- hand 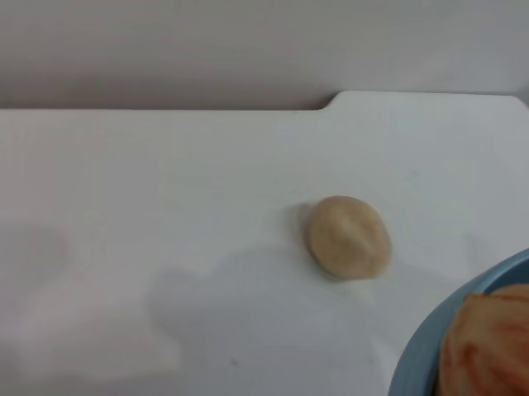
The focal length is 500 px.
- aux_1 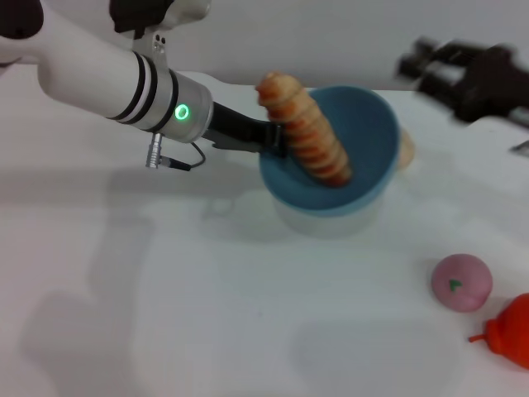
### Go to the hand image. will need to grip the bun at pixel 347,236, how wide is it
That'd be about 60 millimetres.

